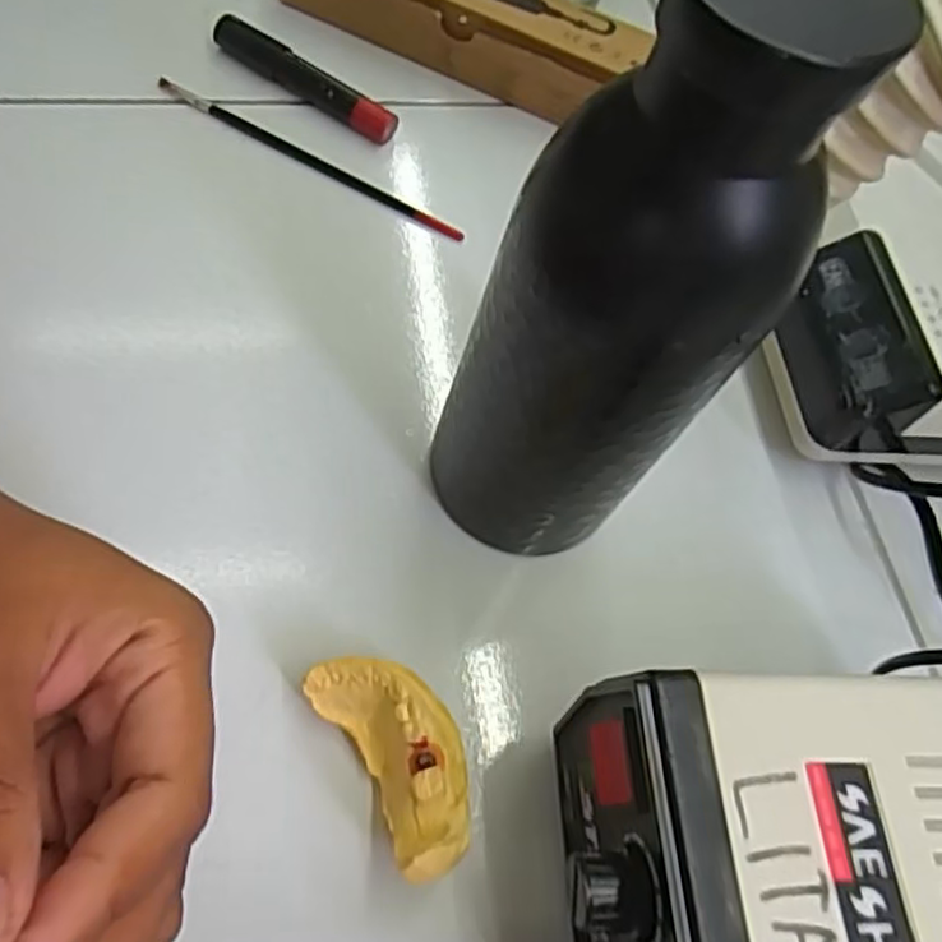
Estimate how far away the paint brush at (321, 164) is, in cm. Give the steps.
Opposite edges: (159, 81), (463, 240)
Actual size parallel to the image plane ≈ 16.4 cm
Size in the image = √((463 − 159)² + (240 − 81)²) = 343 px
Focal length ≈ 850 px
Distance from the camera = focal length × actual size ÷ size in the image = 850 × 16.4 ÷ 343 = 40.6 cm
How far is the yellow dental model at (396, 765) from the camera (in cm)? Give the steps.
Opposite edges: (332, 658), (451, 871)
Actual size parallel to the image plane ≈ 7.5 cm
Size in the image = √((451 − 332)² + (871 − 658)²) = 244 px
Distance from the camera = focal length × actual size ÷ size in the image = 850 × 7.5 ÷ 244 = 26.1 cm
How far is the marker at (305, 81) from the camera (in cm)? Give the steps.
Opposite edges: (214, 26), (393, 135)
Actual size parallel to the image plane ≈ 10.5 cm
Size in the image = √((393 − 214)² + (135 − 26)²) = 210 px
Distance from the camera = focal length × actual size ÷ size in the image = 850 × 10.5 ÷ 210 = 42.5 cm
